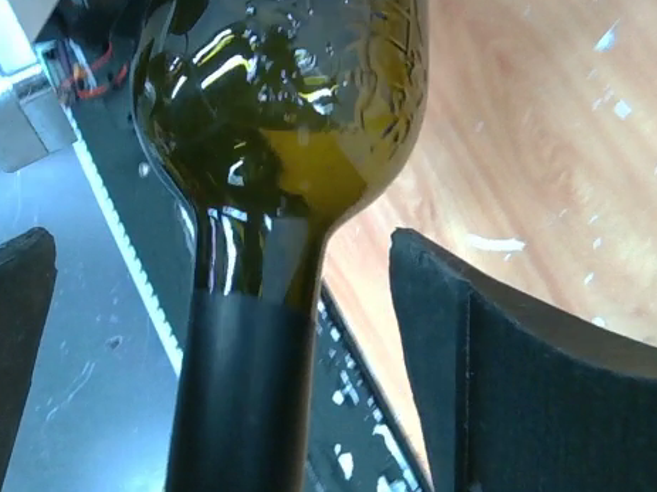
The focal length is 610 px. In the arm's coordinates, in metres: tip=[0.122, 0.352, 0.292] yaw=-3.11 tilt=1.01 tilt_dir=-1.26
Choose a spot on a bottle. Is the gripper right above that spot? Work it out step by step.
Bottle: pixel (278, 87)
Where the gripper would land: (404, 226)
Gap right in the image ≈ 0.022 m (as if seen from straight overhead; perspective puts the point's pixel left of the landing spot)
Gap up in the image ≈ 0.032 m
Image right, in the arm's axes = (cos(yaw), sin(yaw)) = (cos(-3.11), sin(-3.11)) = (-1.000, -0.032)
Image up, in the arm's axes = (-sin(yaw), cos(yaw)) = (0.032, -1.000)
Move = gap right × image right + gap up × image up = 0.022 × (-1.000, -0.032) + 0.032 × (0.032, -1.000) = (-0.021, -0.033) m
Goal = tip + move = (0.122, 0.352) + (-0.021, -0.033) = (0.101, 0.319) m
Distance to move = √((-0.021)² + (-0.033)²) = 0.039 m
Lined up (within 0.02 m)? 0.039 ≥ 0.02, so no
